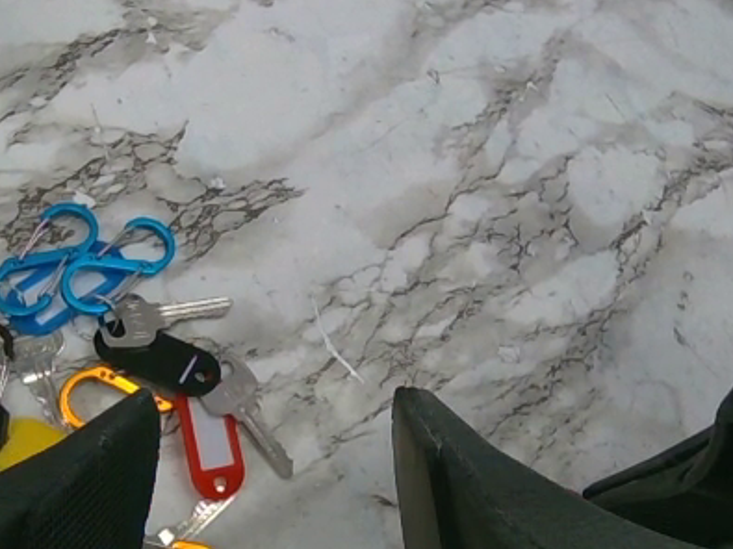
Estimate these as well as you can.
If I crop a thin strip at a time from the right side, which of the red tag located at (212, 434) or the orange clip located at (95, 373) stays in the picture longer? The orange clip.
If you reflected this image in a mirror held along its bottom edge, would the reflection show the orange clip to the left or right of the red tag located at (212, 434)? Left.
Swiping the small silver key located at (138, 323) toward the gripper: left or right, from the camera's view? Right.
